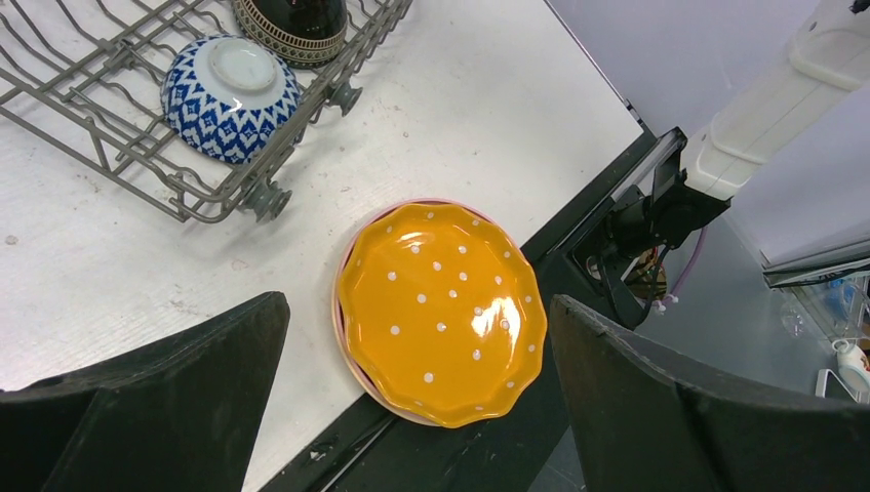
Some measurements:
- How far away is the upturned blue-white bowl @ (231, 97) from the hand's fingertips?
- 280 millimeters
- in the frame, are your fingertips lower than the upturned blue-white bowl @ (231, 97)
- yes
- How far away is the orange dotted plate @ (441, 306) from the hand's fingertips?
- 247 millimeters
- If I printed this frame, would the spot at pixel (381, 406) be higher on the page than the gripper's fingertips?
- no
